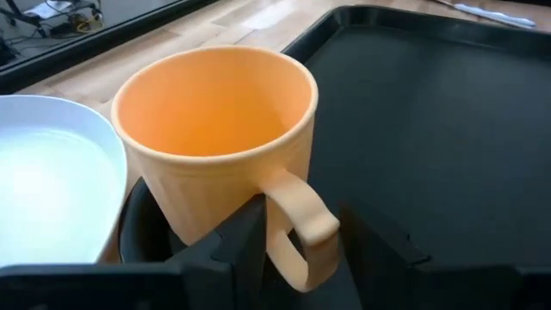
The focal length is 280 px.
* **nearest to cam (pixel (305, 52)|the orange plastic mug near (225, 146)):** The orange plastic mug near (225, 146)
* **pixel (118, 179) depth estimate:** 0.213 metres
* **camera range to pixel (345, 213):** 0.095 metres
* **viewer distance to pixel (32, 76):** 0.300 metres
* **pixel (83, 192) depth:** 0.217 metres
